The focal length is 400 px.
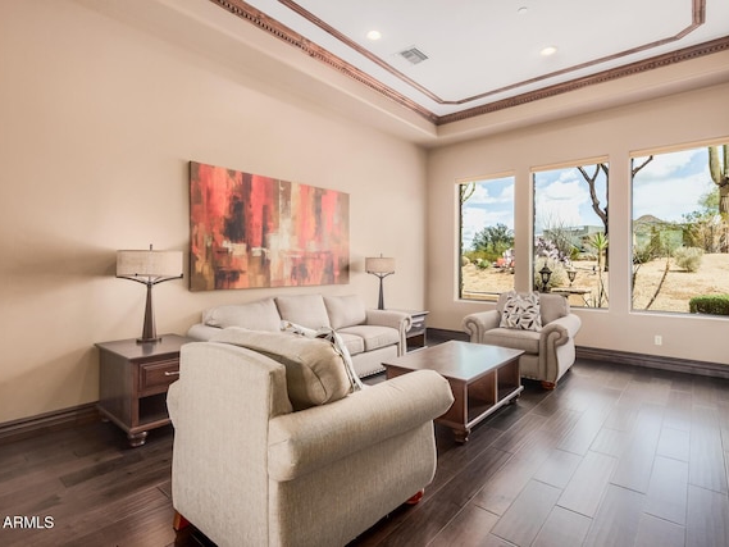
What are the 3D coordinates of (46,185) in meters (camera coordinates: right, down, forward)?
(-2.28, -0.64, 2.93)

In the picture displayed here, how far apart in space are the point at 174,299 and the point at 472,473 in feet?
9.25

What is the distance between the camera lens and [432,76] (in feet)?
15.5

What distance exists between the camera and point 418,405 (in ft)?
5.93

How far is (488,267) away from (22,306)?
5.46 metres

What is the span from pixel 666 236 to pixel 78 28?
20.1 feet

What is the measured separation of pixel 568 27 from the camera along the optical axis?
3716mm

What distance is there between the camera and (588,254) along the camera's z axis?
523 cm

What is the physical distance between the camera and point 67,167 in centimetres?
301

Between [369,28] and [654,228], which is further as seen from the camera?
[654,228]

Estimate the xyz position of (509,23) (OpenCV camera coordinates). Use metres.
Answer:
(1.33, -2.30, 3.66)

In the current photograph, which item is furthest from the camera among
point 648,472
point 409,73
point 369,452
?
point 409,73

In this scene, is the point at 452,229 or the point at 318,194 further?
the point at 452,229

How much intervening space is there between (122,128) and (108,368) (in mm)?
1889

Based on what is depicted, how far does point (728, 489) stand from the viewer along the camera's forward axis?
211 cm

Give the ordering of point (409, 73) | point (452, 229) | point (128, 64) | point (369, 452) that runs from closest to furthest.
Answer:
1. point (369, 452)
2. point (128, 64)
3. point (409, 73)
4. point (452, 229)

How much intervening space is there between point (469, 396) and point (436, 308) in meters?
3.36

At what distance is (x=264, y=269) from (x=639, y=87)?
181 inches

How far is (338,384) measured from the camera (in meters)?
1.60

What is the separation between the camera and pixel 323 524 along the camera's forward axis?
1523 millimetres

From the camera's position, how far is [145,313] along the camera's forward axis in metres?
3.18

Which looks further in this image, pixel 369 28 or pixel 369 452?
pixel 369 28

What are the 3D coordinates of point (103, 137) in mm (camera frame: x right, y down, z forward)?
(-2041, -1062, 3177)
